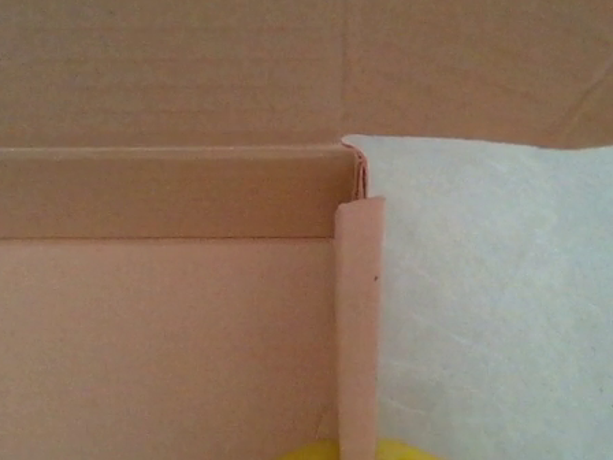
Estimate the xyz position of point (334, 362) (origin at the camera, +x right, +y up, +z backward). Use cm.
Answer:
(0.6, -2.7, -10.9)

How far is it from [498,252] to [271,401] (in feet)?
0.190

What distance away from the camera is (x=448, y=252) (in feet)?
0.376

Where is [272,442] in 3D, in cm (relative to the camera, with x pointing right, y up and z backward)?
(-0.7, -4.4, -10.8)

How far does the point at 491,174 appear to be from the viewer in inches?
4.58

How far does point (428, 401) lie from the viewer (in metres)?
0.111

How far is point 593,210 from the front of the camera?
114 mm

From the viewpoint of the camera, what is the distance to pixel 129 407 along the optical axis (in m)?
0.111

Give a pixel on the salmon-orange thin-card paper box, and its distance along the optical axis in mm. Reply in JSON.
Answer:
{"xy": [121, 348], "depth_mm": 114}

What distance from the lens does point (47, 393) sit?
0.113 meters

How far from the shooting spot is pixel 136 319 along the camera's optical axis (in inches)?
4.51

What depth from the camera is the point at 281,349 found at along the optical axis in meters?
0.111

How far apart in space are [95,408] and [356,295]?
69 millimetres

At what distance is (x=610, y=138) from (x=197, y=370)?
10.3cm

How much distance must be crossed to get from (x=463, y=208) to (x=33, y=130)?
8.8cm
